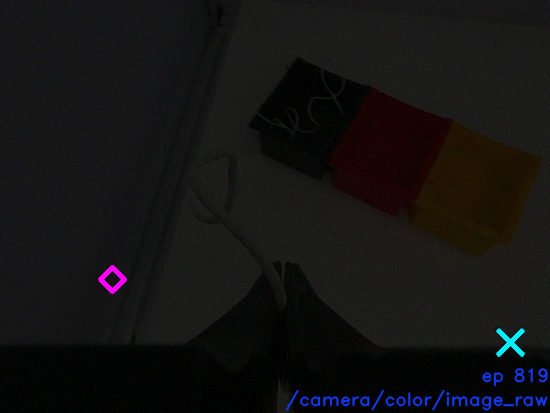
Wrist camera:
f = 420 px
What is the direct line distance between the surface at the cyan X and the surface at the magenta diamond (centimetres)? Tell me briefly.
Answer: About 52.8 centimeters.
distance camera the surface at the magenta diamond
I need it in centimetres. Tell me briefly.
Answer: That's 58.3 centimeters.
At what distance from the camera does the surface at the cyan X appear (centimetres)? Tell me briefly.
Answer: It's about 50.0 centimeters away.
